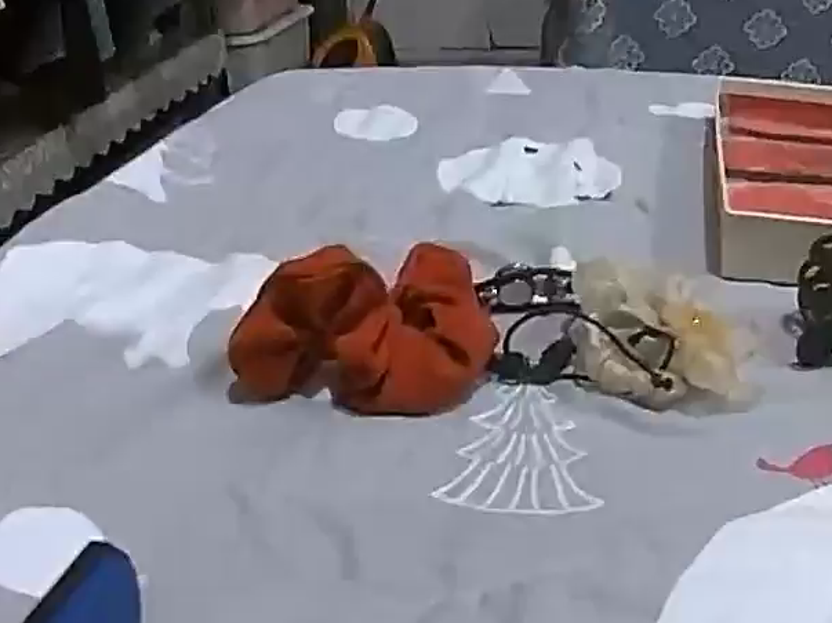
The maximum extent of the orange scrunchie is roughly 3.8 inches.
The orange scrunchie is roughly 2.2 inches across.
